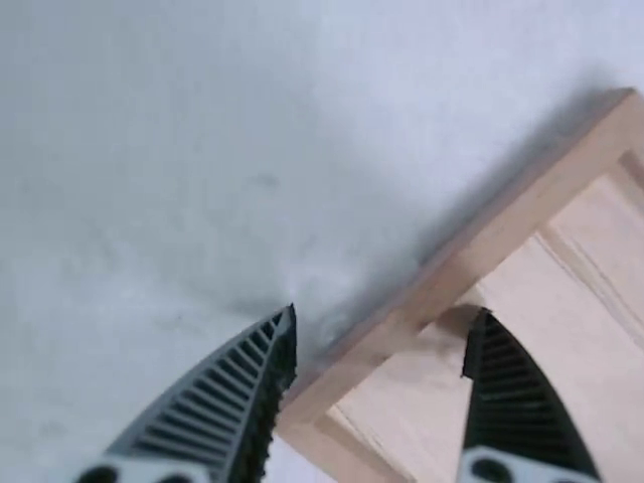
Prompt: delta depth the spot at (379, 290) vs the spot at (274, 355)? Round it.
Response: 2 cm

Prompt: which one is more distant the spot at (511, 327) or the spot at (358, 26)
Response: The spot at (511, 327)

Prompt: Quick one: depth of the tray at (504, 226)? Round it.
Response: 12 cm

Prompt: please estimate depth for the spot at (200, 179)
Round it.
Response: 12 cm

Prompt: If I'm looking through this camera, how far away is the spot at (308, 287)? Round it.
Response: 13 cm

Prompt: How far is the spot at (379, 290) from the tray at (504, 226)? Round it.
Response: 4 cm

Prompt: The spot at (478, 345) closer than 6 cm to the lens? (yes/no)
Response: No

